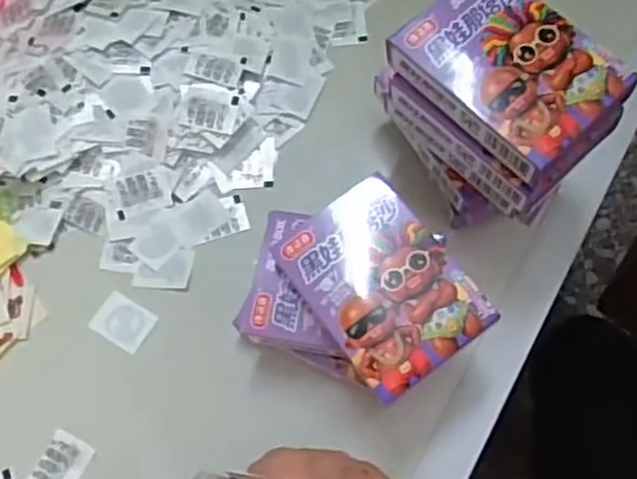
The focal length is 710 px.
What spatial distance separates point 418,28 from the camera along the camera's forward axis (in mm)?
317

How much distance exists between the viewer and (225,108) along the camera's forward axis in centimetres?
41.9

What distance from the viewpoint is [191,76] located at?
1.383ft

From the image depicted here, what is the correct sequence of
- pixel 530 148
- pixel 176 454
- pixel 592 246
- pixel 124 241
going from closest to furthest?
pixel 530 148, pixel 176 454, pixel 124 241, pixel 592 246

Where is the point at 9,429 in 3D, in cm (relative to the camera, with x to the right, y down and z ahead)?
(-15.9, 9.8, 38.3)

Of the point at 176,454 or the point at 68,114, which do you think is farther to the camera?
the point at 68,114

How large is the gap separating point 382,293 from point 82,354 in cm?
17.6

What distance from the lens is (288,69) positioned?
17.18 inches

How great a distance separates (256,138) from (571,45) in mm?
194

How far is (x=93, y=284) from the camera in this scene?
1.342 ft

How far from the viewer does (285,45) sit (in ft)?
1.451

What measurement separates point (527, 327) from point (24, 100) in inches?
12.34

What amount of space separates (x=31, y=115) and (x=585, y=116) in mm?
305

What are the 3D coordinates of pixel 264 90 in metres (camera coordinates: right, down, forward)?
(-0.032, -0.091, 0.433)

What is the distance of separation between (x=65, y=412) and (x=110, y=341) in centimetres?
4.2

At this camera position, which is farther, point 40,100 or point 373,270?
point 40,100

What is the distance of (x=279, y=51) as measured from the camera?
43.9 cm

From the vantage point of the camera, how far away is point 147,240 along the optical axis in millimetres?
416

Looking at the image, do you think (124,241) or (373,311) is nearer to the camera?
(373,311)

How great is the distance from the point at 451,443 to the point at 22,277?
252 millimetres

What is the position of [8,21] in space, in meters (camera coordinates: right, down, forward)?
(-0.192, -0.136, 0.454)

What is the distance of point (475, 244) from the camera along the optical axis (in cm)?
40.3

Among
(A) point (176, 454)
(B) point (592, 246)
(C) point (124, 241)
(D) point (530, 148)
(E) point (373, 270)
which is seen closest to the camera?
(D) point (530, 148)
